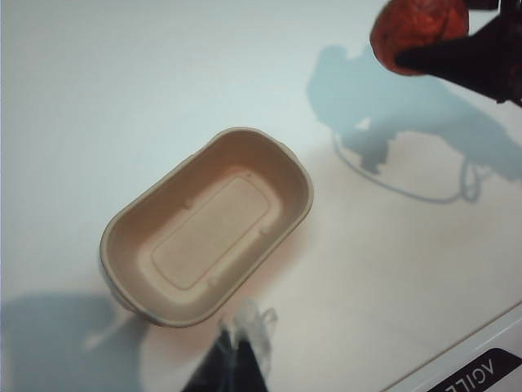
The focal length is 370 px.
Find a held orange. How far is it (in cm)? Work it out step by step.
Location: (416, 33)
Opposite edges: (369, 37), (456, 37)
Size in the image = 456 - 369 = 87 px
Physical size ~ 6.7 cm
Distance = focal length * physical size / size in the image = 370 * 6.7 / 87 = 28.5 cm
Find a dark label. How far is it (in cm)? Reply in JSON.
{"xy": [481, 371], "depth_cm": 35.9}
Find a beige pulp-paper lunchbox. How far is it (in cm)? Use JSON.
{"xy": [115, 233], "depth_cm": 30.5}
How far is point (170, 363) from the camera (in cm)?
32.1
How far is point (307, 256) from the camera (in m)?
0.372
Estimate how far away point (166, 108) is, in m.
0.400
